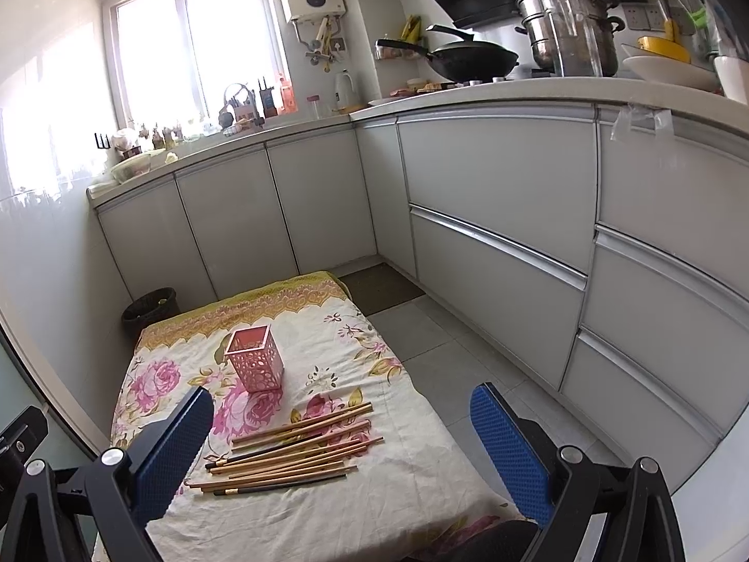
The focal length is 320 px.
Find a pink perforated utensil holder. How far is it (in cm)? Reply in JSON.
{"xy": [251, 351], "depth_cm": 52.1}
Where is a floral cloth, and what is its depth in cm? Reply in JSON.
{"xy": [416, 497], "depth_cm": 33.3}
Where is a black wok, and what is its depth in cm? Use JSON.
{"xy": [468, 60], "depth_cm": 72.9}
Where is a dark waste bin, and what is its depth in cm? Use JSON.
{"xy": [165, 304], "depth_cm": 106.7}
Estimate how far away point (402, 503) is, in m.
0.33
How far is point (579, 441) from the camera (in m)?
0.58
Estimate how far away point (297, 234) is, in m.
1.41
